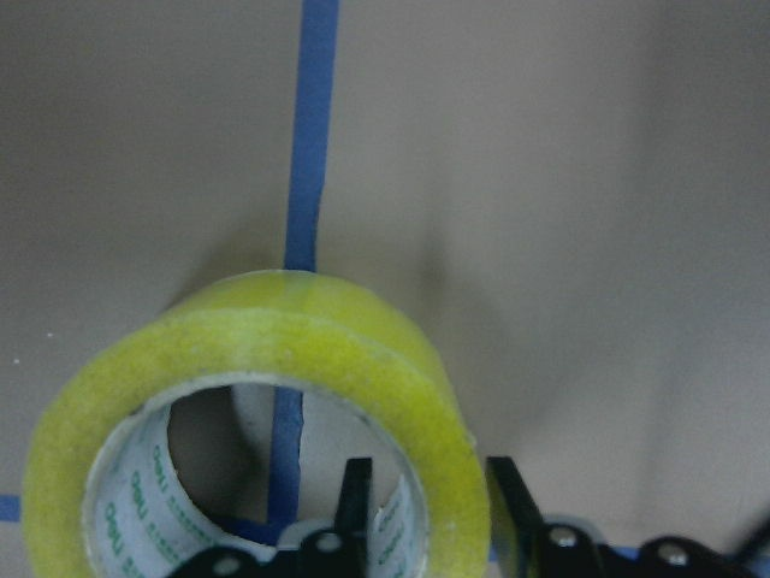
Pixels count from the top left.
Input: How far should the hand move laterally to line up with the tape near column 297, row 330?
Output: left: 3.1 cm
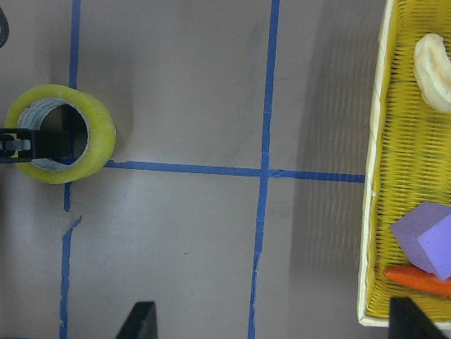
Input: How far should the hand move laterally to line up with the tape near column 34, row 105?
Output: left: 24.5 cm
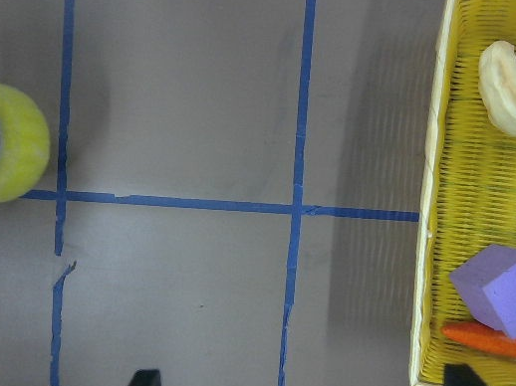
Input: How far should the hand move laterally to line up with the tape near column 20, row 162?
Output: left: 22.1 cm
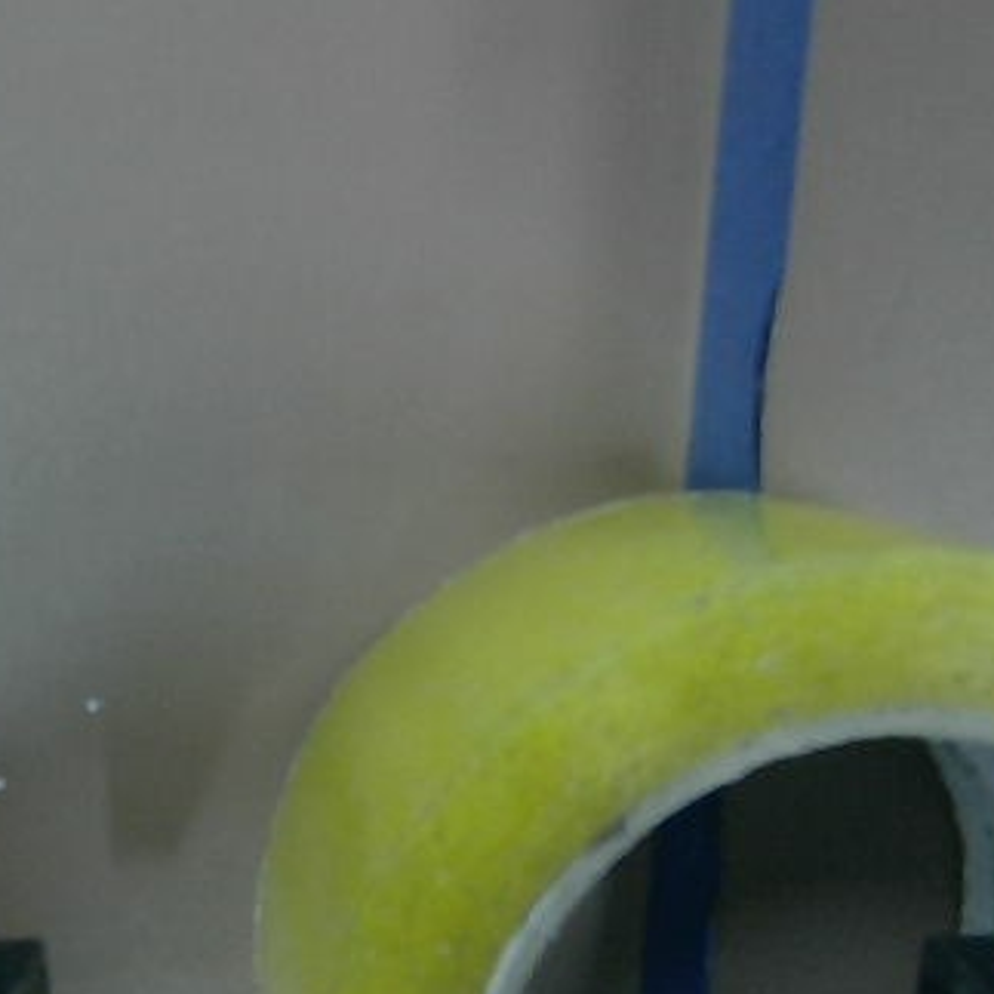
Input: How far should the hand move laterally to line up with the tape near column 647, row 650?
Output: right: 1.2 cm
